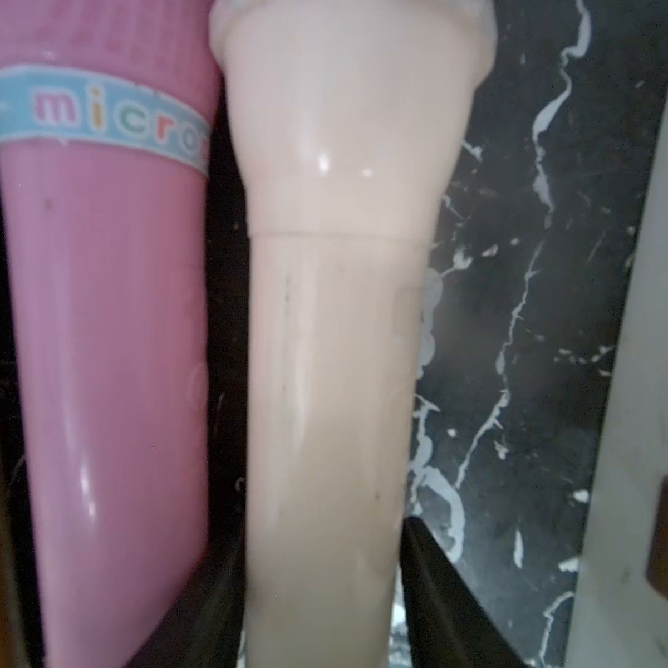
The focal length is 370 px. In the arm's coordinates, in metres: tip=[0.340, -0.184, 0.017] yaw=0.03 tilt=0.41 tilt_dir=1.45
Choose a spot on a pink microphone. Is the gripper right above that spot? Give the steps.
Pink microphone: pixel (104, 346)
Spot straight below the gripper: (326, 518)
Error right in the picture ≈ -0.042 m
Error up in the picture ≈ 0.049 m
Picture right, in the arm's axes = (cos(yaw), sin(yaw)) = (cos(0.03), sin(0.03)) = (1.000, 0.030)
Picture up, in the arm's axes = (-sin(yaw), cos(yaw)) = (-0.030, 1.000)
Move = error right × picture right + error up × picture up = -0.042 × (1.000, 0.030) + 0.049 × (-0.030, 1.000) = (-0.043, 0.048) m
New position = tip + move = (0.340, -0.184) + (-0.043, 0.048) = (0.297, -0.136) m
Length of the move = √((-0.043)² + 0.048²) = 0.064 m
Lined up (within 0.02 m)? 0.064 ≥ 0.02, so no
